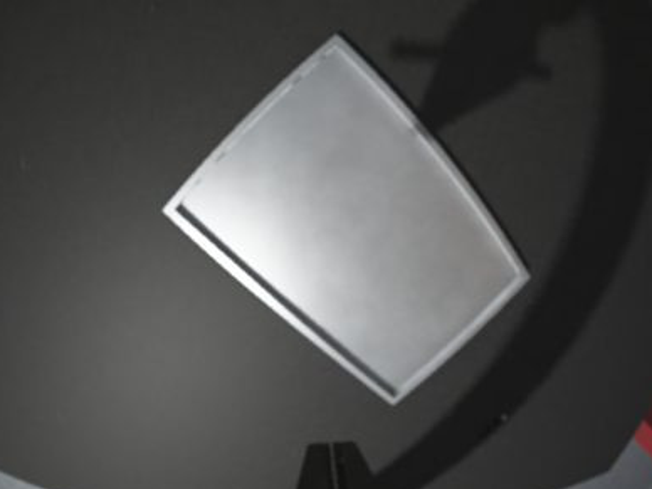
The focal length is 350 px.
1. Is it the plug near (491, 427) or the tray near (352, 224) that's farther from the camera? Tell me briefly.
It's the plug.
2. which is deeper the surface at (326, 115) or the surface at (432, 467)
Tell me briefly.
The surface at (432, 467) lies farther out.
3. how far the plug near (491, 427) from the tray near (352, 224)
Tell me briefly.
About 332mm, straight-line.
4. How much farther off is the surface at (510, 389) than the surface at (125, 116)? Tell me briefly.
The surface at (510, 389) is 128mm farther back.
